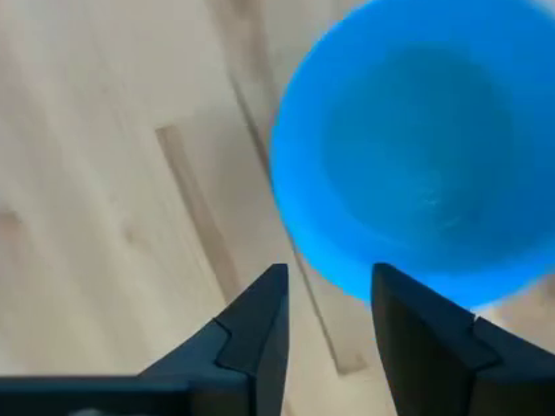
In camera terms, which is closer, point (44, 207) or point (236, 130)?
point (236, 130)

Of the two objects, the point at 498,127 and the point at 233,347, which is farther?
the point at 498,127

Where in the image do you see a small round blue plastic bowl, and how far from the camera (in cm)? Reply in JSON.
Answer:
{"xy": [447, 135], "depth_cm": 19.3}

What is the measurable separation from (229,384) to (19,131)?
218mm

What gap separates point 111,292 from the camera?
0.779 feet

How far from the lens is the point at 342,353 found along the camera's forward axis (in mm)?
229

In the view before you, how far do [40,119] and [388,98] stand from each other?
16.8 centimetres

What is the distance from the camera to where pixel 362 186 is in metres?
0.204

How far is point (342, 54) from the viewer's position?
0.179 meters

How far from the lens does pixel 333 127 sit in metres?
0.198

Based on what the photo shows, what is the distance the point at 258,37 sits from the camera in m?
0.194

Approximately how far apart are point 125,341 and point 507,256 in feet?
0.664

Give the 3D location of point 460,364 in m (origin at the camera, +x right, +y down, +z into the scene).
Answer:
(0.027, 0.023, 0.062)

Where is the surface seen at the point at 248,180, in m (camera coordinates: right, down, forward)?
(-0.014, -0.013, 0.211)

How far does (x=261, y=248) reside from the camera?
0.720 ft

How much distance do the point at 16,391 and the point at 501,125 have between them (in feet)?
0.657

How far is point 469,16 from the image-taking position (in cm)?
16.0

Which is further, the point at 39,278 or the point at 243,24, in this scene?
the point at 39,278
